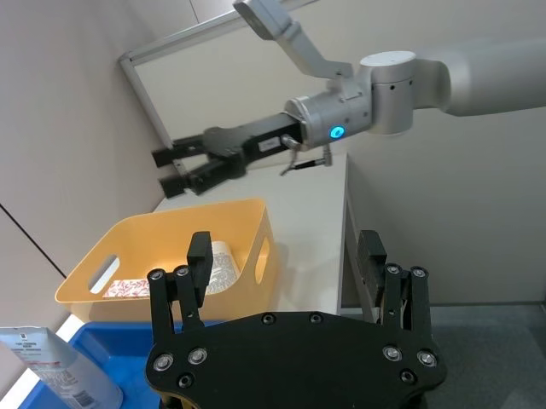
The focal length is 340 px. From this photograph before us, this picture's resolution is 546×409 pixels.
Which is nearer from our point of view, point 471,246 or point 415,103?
point 415,103

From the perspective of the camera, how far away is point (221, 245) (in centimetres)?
55.5

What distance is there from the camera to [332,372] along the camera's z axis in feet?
0.360

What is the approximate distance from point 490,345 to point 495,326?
8.4cm

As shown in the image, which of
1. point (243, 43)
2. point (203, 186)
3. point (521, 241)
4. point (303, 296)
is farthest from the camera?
point (521, 241)

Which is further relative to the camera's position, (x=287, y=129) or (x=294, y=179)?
(x=294, y=179)

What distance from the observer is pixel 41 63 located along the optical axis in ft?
2.133

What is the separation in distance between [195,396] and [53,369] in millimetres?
365

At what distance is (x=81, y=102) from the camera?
737mm

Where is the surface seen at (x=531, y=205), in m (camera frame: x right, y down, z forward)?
(0.718, 0.003, 0.919)

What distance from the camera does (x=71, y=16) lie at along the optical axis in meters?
0.724

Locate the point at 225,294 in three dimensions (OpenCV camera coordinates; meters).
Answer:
(-0.057, 0.110, 0.410)

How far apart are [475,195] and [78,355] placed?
97.7 cm

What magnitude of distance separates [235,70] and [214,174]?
60.2 cm

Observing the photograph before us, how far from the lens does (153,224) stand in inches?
21.07

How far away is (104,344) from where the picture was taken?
0.501 m

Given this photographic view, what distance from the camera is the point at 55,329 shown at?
617mm

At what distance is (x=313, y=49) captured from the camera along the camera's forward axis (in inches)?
12.38

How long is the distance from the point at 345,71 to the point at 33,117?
59.8cm

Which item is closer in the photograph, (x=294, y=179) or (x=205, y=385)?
(x=205, y=385)

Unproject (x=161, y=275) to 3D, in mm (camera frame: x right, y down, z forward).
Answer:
(-51, 33, 155)

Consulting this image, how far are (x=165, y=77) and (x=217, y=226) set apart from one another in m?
0.518

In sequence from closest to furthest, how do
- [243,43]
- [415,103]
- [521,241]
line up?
[415,103] → [243,43] → [521,241]
